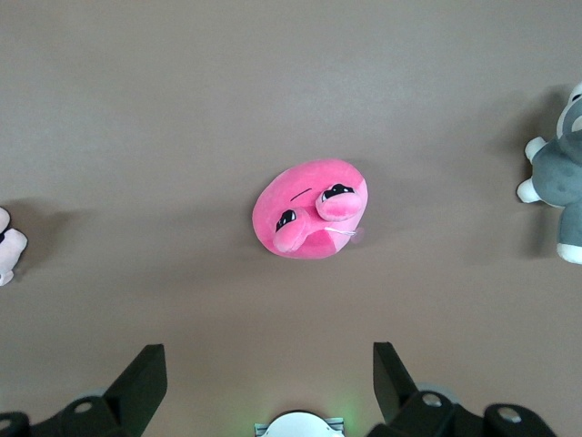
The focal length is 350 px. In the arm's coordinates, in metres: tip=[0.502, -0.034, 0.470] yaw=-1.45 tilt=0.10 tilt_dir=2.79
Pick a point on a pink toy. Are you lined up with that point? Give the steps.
Pink toy: pixel (307, 213)
Going straight down, the gripper lands at: (292, 222)
Error right in the image ≈ 0.020 m
Error up in the image ≈ 0.007 m
Image right, in the arm's axes = (cos(yaw), sin(yaw)) = (cos(-1.45), sin(-1.45)) = (0.121, -0.993)
Image up, in the arm's axes = (-sin(yaw), cos(yaw)) = (0.993, 0.121)
Move = error right × image right + error up × image up = 0.020 × (0.121, -0.993) + 0.007 × (0.993, 0.121) = (0.009, -0.019) m
Target = tip + move = (0.502, -0.034) + (0.009, -0.019) = (0.511, -0.053) m
Distance to move = √(0.009² + (-0.019)²) = 0.021 m
Lined up (within 0.02 m)? 0.021 ≥ 0.02, so no
